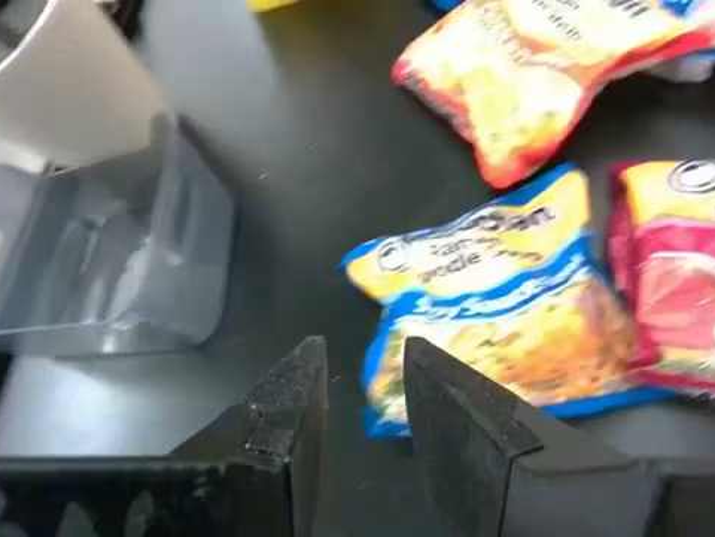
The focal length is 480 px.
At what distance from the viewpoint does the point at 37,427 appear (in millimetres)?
336

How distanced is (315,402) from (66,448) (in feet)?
1.075

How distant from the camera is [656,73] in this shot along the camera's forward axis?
27.6 centimetres

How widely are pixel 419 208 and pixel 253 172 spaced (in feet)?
0.440

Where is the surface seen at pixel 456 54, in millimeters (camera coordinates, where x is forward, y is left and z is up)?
(283, -56, 123)

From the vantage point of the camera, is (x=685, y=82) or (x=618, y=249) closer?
(x=618, y=249)

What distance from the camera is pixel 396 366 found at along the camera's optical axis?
0.229 meters

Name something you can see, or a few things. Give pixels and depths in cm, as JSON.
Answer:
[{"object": "grey bin", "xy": [79, 269], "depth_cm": 38.2}]

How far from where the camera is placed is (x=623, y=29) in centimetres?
24.3

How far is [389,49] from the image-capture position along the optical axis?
356mm

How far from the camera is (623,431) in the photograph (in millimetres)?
218

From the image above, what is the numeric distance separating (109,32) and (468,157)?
10.33 inches

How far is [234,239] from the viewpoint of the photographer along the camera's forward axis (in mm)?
338

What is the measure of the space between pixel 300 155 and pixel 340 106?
0.047 m

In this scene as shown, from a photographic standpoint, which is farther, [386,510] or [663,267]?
[386,510]

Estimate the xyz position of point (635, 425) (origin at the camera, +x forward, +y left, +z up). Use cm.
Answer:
(21.8, -12.1, -6.9)

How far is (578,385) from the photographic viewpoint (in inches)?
8.06

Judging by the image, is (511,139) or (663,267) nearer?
(663,267)
